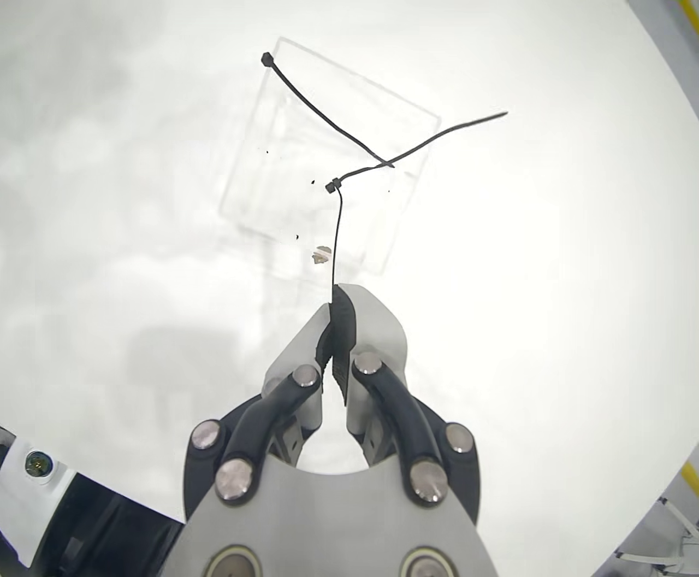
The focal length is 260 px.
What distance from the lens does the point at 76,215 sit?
160 millimetres

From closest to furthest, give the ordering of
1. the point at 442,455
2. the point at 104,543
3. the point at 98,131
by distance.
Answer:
the point at 442,455 → the point at 98,131 → the point at 104,543

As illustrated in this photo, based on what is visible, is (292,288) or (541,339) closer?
(292,288)

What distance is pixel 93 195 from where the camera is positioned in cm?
16.0

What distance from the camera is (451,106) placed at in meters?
0.188

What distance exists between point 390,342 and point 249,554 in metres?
0.063

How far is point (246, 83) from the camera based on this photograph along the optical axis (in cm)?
16.5

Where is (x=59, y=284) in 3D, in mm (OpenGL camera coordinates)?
(-190, -1, -164)

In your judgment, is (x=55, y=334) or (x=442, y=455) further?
(x=55, y=334)

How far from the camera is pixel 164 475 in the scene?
7.54 inches

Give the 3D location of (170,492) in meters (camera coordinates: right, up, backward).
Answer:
(-0.134, -0.161, -0.194)

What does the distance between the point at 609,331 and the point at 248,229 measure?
1.105 ft

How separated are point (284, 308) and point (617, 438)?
1.229 ft

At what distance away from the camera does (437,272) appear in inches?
8.02

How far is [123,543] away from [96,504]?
0.311 ft

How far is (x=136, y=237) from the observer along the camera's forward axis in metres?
0.168

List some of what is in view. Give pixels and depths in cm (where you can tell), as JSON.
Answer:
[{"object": "clear plastic sheet", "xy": [273, 164]}, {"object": "white tabletop", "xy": [545, 272], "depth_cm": 21.9}]

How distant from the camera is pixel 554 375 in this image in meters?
0.234
